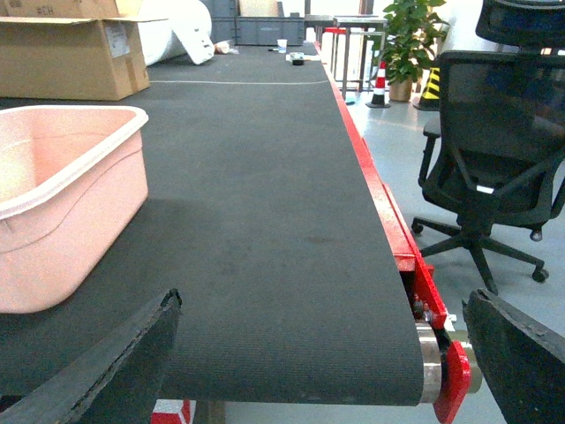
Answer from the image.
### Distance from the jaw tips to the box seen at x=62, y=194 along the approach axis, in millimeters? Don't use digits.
Two hundred thirty-four millimetres

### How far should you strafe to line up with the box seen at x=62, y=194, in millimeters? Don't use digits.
Two hundred thirty-nine millimetres to the left

